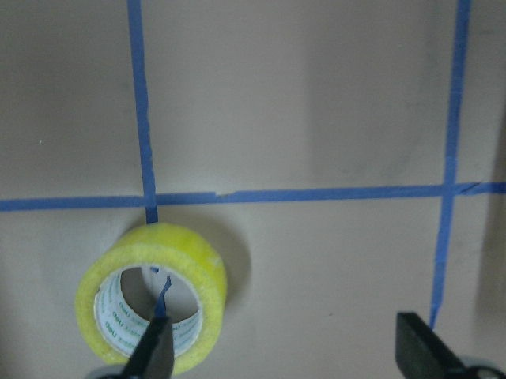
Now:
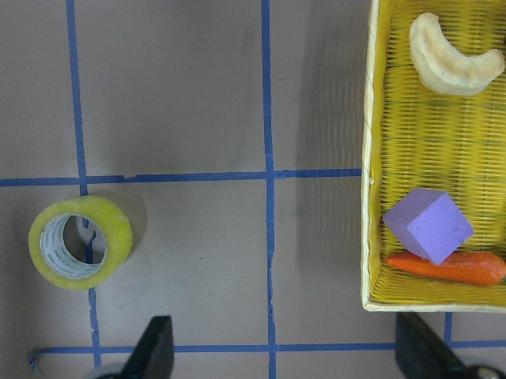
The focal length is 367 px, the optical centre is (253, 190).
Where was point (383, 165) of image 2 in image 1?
out of view
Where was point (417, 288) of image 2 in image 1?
out of view
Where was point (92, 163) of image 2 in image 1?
[164, 174]
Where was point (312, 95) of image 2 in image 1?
out of view
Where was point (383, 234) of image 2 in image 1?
out of view
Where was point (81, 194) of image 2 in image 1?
[148, 221]
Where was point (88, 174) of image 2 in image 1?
[158, 190]
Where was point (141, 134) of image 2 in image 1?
[245, 127]
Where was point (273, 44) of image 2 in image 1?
out of view
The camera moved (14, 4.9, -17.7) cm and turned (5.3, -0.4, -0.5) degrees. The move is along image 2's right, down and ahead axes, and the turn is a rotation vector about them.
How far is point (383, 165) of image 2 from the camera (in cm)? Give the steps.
In image 1: out of view, so can't triangulate
Estimated depth ≈ 46.0 cm
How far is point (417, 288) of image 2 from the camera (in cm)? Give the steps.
In image 1: out of view, so can't triangulate
Estimated depth ≈ 44.3 cm
